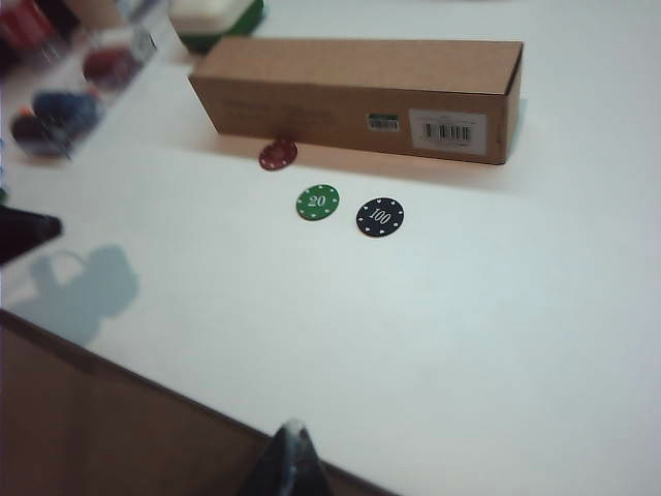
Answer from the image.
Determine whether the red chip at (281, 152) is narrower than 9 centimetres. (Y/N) Y.
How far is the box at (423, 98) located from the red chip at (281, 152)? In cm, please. Close to 15.4 centimetres.
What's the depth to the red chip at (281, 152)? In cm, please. Roughly 45.1 centimetres.
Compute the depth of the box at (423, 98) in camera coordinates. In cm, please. It's about 35.4 centimetres away.
